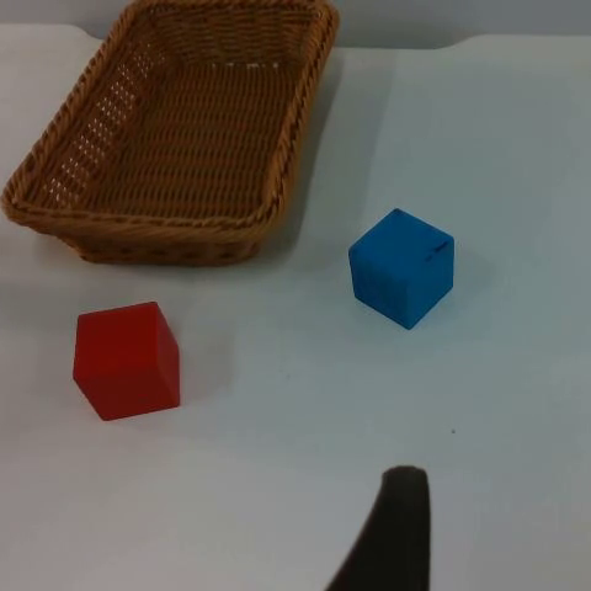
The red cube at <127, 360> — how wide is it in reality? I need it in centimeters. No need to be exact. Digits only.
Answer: 7
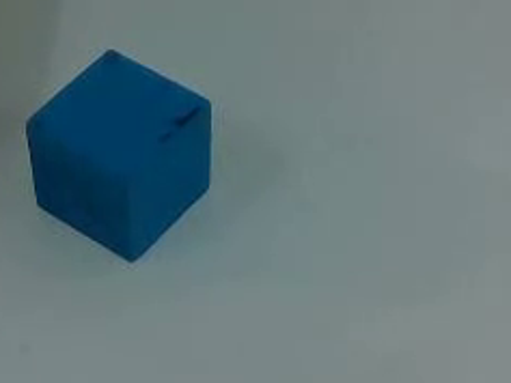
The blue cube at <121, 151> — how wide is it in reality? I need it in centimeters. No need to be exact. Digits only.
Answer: 7
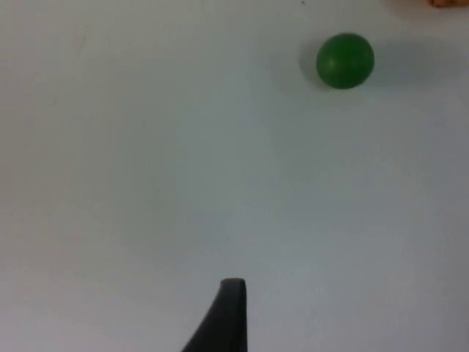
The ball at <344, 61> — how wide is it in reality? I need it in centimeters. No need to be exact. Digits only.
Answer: 4
